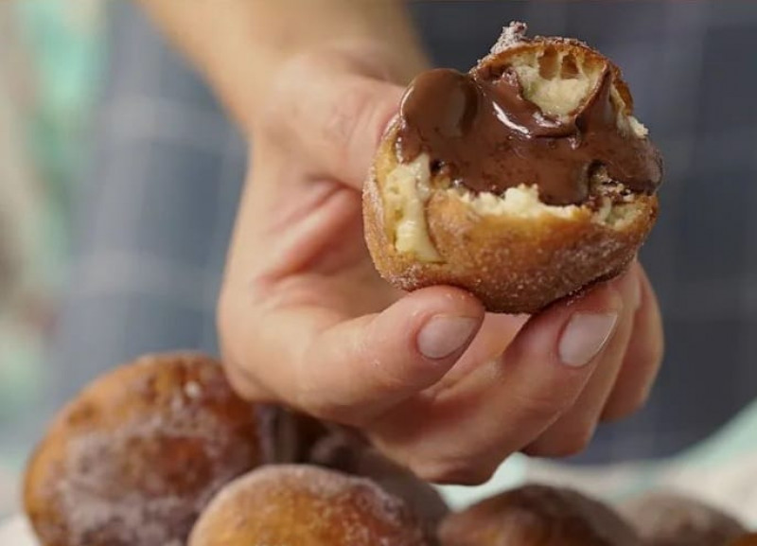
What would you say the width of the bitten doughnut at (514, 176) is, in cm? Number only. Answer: 6.3
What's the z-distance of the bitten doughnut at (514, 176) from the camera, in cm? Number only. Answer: 37.2
